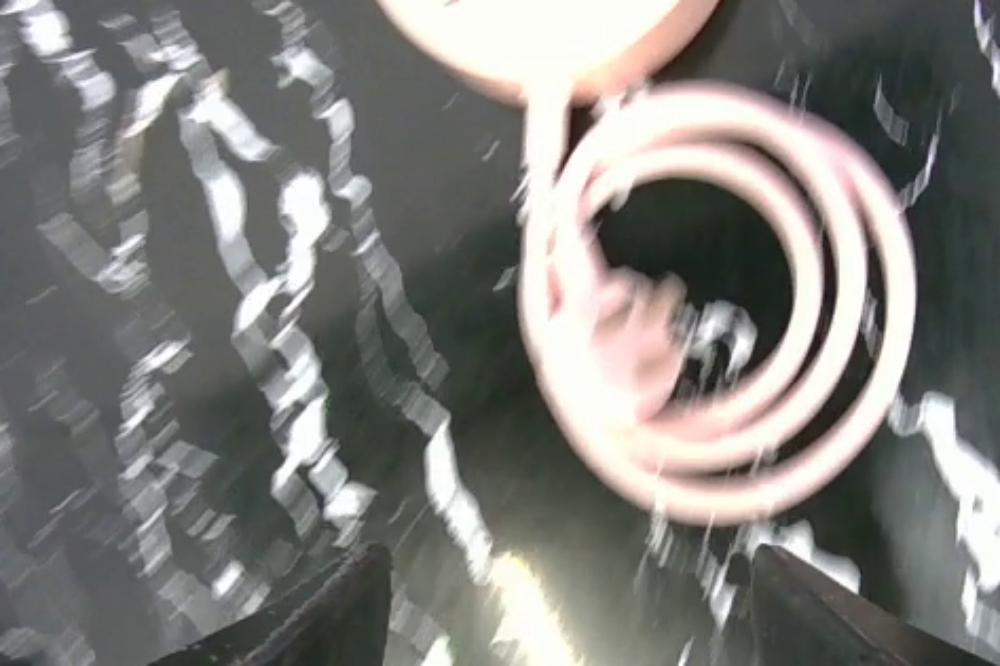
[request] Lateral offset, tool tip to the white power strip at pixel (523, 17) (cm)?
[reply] 1.1 centimetres to the left, more or less.
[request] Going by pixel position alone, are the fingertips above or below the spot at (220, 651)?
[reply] In the photo, the fingertips are above the spot at (220, 651).
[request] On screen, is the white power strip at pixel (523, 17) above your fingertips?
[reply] Yes.
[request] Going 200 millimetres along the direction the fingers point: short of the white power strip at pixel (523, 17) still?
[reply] No
